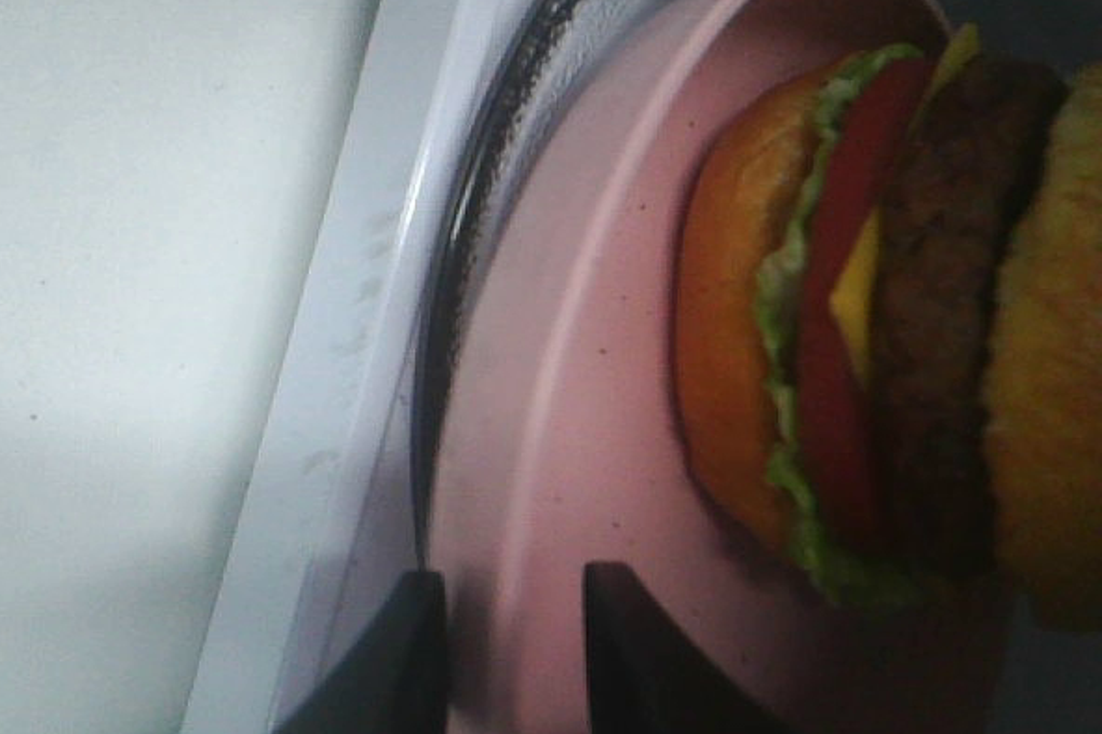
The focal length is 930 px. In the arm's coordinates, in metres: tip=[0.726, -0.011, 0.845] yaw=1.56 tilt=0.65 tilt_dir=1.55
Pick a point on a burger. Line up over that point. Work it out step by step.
Burger: pixel (888, 321)
Where the gripper would land: (330, 494)
Gap right in the picture ≈ 0.073 m
Gap up in the picture ≈ 0.030 m
Picture right, in the arm's axes = (cos(yaw), sin(yaw)) = (cos(1.56), sin(1.56)) = (0.011, 1.000)
Picture up, in the arm's axes = (-sin(yaw), cos(yaw)) = (-1.000, 0.011)
Move = gap right × picture right + gap up × picture up = 0.073 × (0.011, 1.000) + 0.030 × (-1.000, 0.011) = (-0.029, 0.073) m
Goal = tip + move = (0.726, -0.011) + (-0.029, 0.073) = (0.697, 0.062) m
Distance to move = √((-0.029)² + 0.073²) = 0.079 m
Lined up before the move (within 0.02 m)? 0.079 ≥ 0.02, so no
